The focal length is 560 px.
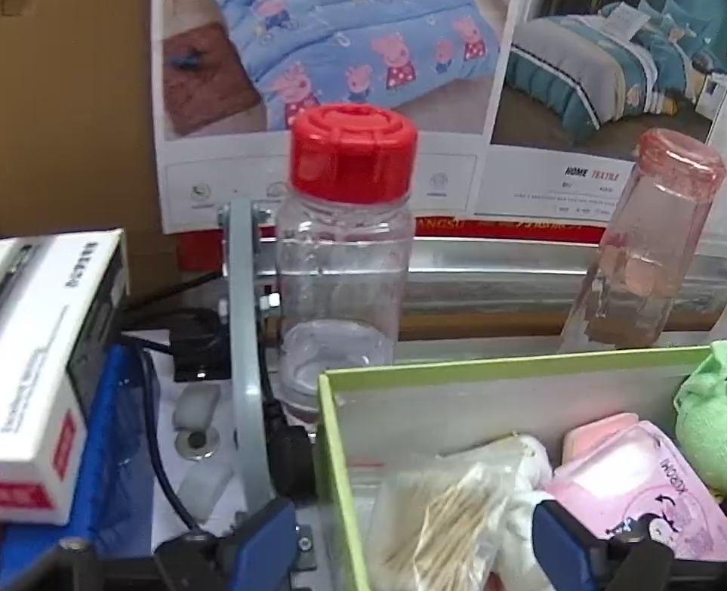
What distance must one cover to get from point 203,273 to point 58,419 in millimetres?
221

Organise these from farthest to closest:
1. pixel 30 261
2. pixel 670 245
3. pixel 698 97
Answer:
pixel 698 97 → pixel 670 245 → pixel 30 261

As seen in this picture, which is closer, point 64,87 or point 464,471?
point 464,471

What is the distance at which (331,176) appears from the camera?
0.216 metres

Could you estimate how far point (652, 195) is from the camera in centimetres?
26.3

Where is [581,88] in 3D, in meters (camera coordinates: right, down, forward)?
(0.137, -0.140, 0.333)

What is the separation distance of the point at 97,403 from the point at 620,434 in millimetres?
248

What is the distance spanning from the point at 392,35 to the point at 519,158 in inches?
4.77

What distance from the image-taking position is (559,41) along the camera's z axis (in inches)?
12.18

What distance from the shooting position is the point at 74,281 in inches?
9.05

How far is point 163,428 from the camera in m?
0.313

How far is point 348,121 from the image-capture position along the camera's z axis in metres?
0.221

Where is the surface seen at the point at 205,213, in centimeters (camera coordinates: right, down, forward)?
(-9.4, -5.0, 32.7)

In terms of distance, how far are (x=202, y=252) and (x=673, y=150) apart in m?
0.297

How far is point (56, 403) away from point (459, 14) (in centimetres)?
27.6

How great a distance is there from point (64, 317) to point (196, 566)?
0.162m

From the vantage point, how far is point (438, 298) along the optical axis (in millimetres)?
328

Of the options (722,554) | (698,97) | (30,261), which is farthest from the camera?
(698,97)

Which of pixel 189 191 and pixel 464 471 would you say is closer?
pixel 464 471

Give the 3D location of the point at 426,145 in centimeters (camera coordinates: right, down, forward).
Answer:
(3.6, -9.2, 33.5)

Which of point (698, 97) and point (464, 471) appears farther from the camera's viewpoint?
point (698, 97)

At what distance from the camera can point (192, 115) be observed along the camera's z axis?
11.44 inches

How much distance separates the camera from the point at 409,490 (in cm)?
23.4
